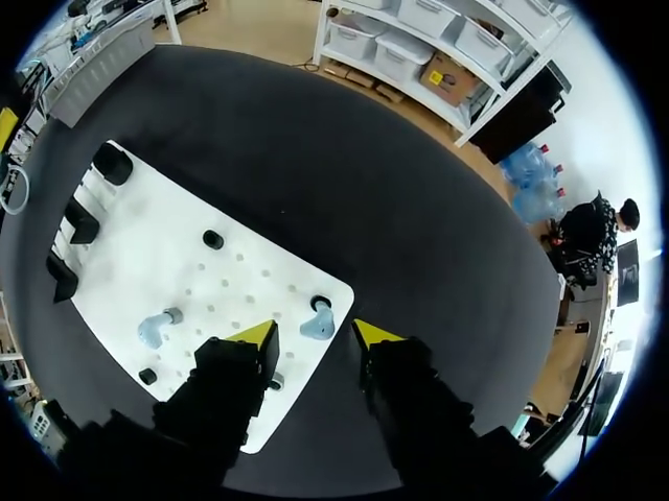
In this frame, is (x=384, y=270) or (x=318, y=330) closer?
(x=318, y=330)

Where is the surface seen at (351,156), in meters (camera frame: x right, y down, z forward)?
(0.025, -0.073, 0.174)

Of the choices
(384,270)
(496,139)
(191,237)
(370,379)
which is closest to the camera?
(370,379)

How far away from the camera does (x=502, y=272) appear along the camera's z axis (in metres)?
0.17

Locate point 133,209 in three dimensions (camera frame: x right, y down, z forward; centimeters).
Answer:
(-15.4, -2.8, 13.1)

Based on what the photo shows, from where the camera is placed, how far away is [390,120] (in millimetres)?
190

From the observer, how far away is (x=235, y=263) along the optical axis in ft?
0.45

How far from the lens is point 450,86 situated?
0.95 meters

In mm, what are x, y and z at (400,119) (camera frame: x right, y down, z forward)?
(82, -130, 194)

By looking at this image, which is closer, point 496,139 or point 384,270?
point 384,270

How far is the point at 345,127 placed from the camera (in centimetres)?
18.0

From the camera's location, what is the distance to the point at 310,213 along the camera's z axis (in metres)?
0.16

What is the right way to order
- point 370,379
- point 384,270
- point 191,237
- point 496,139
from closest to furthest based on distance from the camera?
1. point 370,379
2. point 191,237
3. point 384,270
4. point 496,139

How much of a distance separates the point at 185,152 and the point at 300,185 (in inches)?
4.31

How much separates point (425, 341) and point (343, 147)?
0.17m

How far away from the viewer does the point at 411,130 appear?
0.19 meters

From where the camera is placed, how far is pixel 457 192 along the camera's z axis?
0.18m

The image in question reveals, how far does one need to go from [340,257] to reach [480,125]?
1485 millimetres

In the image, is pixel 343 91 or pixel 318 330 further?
pixel 343 91

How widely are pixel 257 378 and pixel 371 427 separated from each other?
13.1 centimetres

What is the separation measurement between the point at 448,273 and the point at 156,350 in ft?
0.79

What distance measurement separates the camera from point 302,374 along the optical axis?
0.13 meters

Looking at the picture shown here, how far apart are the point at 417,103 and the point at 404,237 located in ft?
5.21
